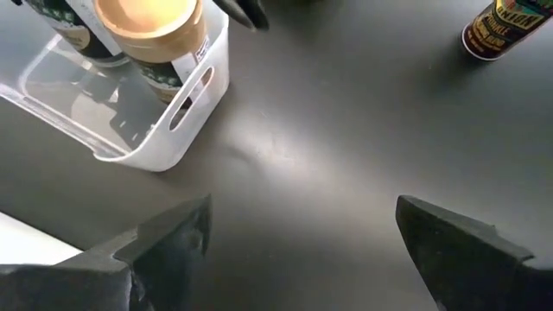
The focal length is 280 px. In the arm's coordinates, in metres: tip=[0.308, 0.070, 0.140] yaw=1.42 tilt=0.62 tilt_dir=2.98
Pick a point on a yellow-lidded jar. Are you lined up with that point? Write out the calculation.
Yellow-lidded jar: at (500, 25)
Spot straight below the gripper: (289, 219)
Error right in the image ~ 0.201 m
Error up in the image ~ 0.179 m
Image right, in the arm's axes = (cos(yaw), sin(yaw)) = (cos(1.42), sin(1.42)) = (0.150, 0.989)
Image up, in the arm's axes = (-sin(yaw), cos(yaw)) = (-0.989, 0.150)
Move = error right * image right + error up * image up = 0.201 * (0.150, 0.989) + 0.179 * (-0.989, 0.150) = (-0.147, 0.226) m
Goal = tip + move = (0.308, 0.070) + (-0.147, 0.226) = (0.161, 0.296) m
Length of the move = sqrt((-0.147)**2 + 0.226**2) = 0.270 m
Lined up (within 0.02 m)? 0.270 >= 0.02, so no
